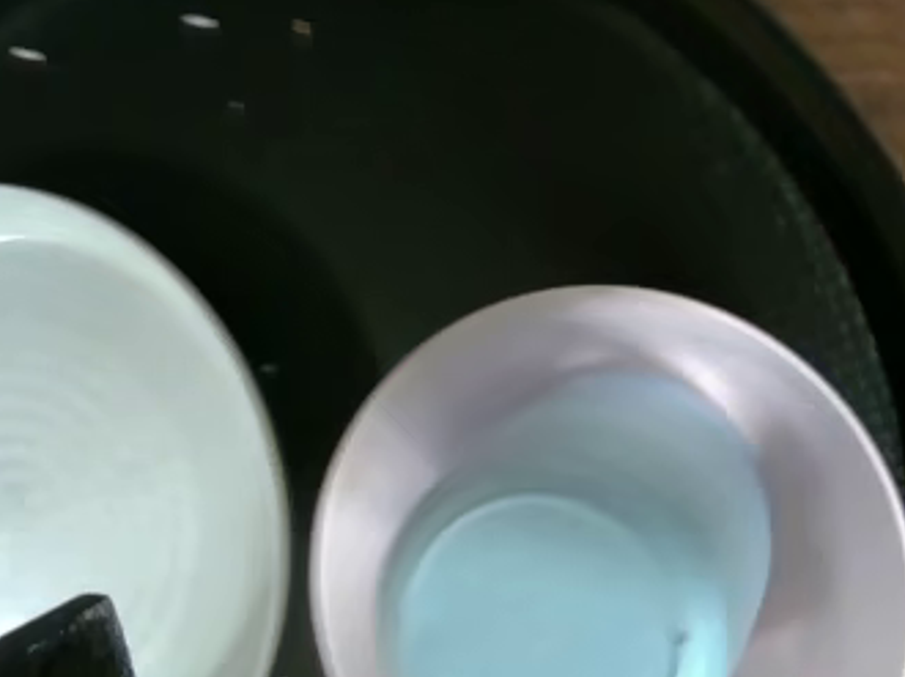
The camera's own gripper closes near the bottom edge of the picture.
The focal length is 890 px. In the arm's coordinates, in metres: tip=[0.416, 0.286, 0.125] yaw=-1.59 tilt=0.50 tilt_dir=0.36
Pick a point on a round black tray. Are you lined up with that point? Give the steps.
Round black tray: at (341, 50)
Going straight down, the gripper lands at: (593, 564)
Gap right in the image ≈ -0.081 m
Gap up in the image ≈ 0.111 m
Image right, in the arm's axes = (cos(yaw), sin(yaw)) = (cos(-1.59), sin(-1.59)) = (-0.019, -1.000)
Image up, in the arm's axes = (-sin(yaw), cos(yaw)) = (1.000, -0.019)
Move = gap right · image right + gap up · image up = -0.081 · (-0.019, -1.000) + 0.111 · (1.000, -0.019) = (0.113, 0.079) m
New position = tip + move = (0.416, 0.286) + (0.113, 0.079) = (0.529, 0.365) m
Distance to move = √(0.113² + 0.079²) = 0.138 m
Lined up (within 0.02 m)? 0.138 ≥ 0.02, so no
